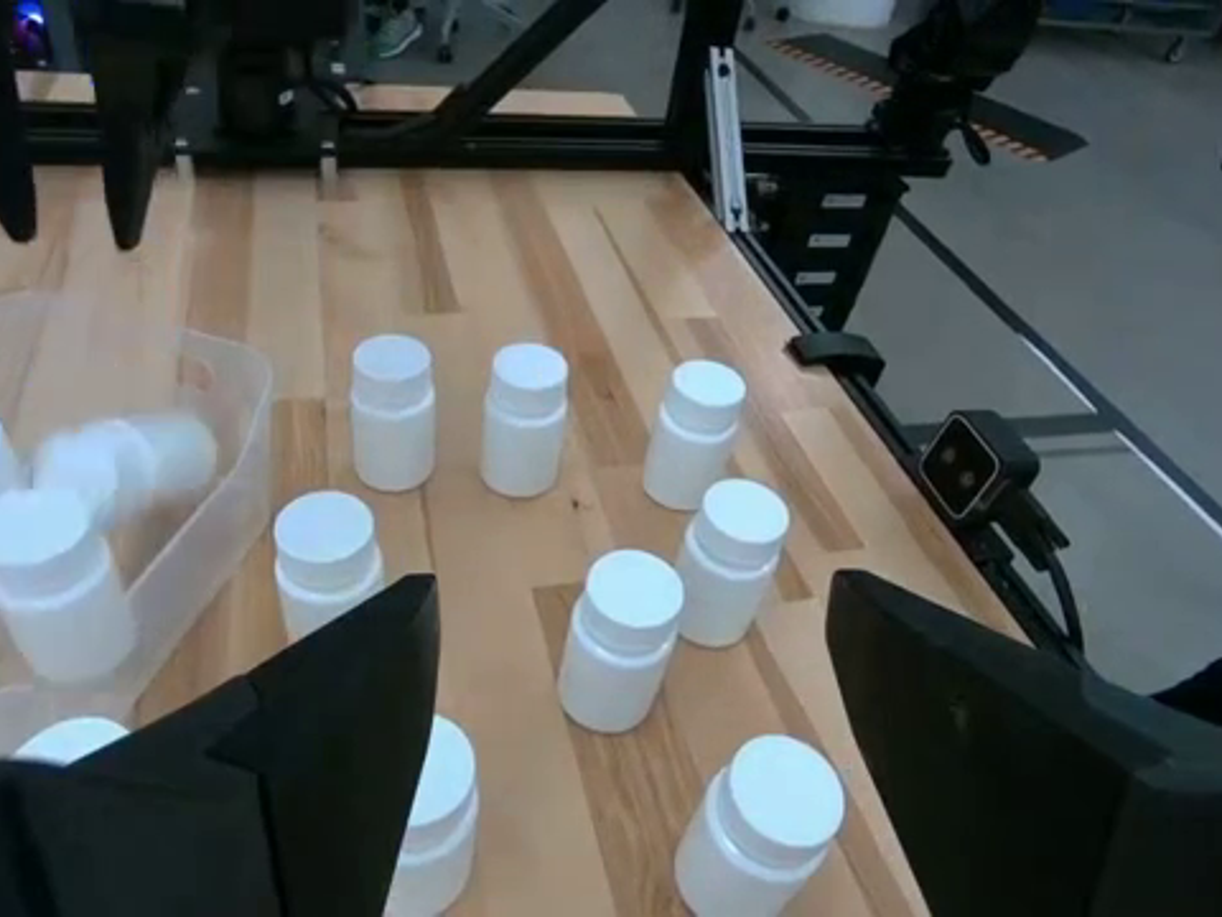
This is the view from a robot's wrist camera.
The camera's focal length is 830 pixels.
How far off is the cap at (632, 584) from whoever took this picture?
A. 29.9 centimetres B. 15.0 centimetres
A

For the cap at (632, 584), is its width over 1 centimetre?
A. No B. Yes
B

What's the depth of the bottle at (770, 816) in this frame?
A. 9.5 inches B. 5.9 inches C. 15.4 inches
A

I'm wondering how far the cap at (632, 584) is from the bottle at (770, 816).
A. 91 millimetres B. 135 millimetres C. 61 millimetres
A

